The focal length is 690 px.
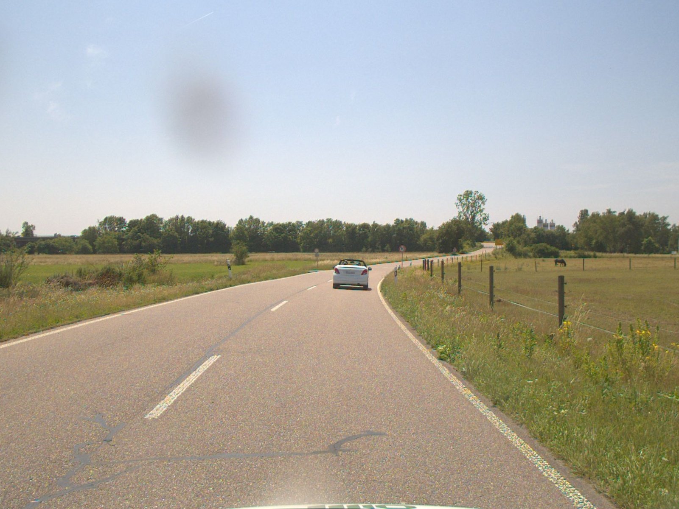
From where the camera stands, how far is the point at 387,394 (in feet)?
24.6

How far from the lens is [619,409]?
6.39 meters

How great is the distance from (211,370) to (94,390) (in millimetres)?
1699

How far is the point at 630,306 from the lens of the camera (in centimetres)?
2771

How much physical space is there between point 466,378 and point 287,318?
824 centimetres

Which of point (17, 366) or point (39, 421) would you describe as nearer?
point (39, 421)

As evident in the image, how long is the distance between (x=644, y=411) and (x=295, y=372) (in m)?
4.22

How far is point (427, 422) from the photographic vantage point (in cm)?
633

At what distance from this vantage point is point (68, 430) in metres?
5.82

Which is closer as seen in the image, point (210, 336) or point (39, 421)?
point (39, 421)

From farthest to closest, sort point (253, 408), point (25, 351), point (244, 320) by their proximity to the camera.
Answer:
point (244, 320) → point (25, 351) → point (253, 408)

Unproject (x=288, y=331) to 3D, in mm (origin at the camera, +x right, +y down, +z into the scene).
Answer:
(-997, 1433, 13277)

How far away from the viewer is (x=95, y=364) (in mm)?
8930

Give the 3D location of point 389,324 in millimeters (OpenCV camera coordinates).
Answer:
(1108, 1479, 15152)

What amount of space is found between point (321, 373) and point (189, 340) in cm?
379

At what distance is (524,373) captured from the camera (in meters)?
8.08

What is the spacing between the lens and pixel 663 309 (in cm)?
2628

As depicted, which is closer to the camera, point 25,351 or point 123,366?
point 123,366

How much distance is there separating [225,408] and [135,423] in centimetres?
95

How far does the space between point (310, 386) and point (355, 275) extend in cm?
2382

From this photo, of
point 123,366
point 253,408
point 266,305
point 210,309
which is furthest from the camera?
point 266,305

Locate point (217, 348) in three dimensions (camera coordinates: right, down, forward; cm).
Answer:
(-195, 144, 1097)

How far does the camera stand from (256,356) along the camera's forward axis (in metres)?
10.1
